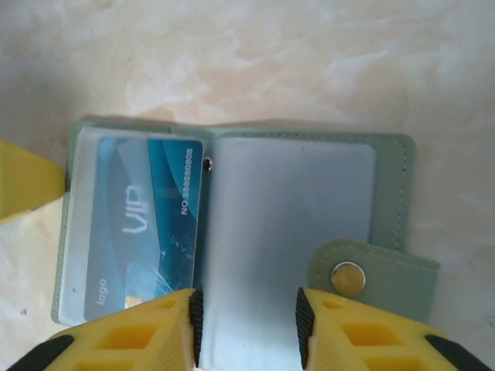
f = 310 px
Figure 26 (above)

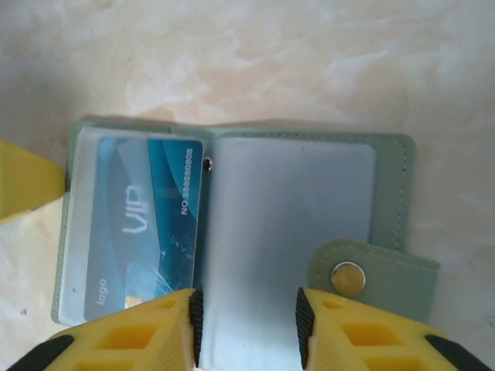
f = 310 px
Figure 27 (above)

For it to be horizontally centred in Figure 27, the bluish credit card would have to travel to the right.
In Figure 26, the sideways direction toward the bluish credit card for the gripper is left.
